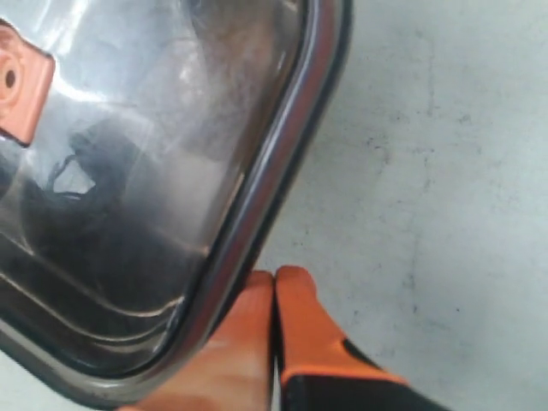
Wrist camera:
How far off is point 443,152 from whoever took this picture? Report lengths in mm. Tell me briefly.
Roughly 155mm.

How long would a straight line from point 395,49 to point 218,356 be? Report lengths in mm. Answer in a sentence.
It comes to 129mm.

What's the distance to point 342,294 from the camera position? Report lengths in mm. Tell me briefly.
Maybe 171mm.

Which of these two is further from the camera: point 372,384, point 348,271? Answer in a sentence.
It would be point 348,271.

